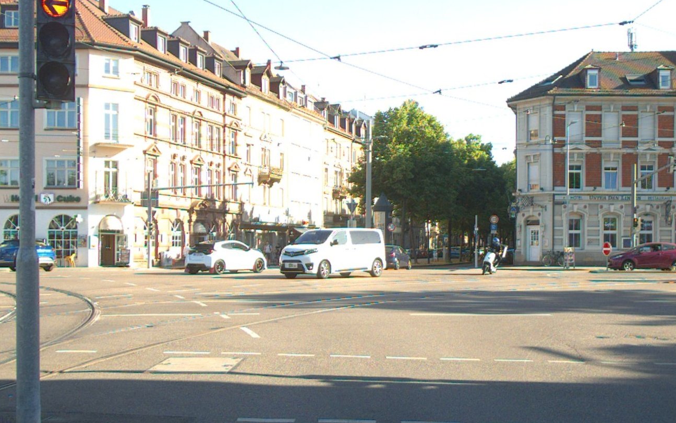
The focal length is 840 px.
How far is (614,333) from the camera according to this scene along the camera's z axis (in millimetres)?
13713

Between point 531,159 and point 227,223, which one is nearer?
point 531,159

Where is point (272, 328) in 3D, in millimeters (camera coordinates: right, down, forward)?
(-1075, 1812, 13728)

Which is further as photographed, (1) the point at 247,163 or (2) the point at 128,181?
(1) the point at 247,163

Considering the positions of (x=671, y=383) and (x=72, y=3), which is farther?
(x=671, y=383)

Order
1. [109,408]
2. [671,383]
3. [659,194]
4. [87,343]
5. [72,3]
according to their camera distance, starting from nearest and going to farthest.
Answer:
[72,3], [109,408], [671,383], [87,343], [659,194]

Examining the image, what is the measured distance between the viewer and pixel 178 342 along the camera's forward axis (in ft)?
39.1

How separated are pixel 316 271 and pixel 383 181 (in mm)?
37435

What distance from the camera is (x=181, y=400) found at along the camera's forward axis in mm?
7678

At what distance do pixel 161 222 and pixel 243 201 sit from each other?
14.6 meters

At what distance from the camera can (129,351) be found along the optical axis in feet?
35.5

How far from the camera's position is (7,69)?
59.1 meters

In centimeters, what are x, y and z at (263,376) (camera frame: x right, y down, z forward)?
(-80, 168, 898)

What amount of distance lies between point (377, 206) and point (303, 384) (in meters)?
56.7

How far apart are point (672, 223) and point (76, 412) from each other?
183 feet

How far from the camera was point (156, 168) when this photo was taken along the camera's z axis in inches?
2479

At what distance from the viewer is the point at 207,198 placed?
233ft

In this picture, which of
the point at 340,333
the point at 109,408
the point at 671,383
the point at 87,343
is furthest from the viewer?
the point at 340,333

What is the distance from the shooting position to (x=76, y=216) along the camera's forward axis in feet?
191

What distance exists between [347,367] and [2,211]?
53582 mm

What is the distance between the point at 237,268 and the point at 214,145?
3588cm

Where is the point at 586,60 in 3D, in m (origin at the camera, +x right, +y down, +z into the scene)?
(18.22, -10.57, 61.51)

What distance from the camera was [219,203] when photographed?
73118 mm
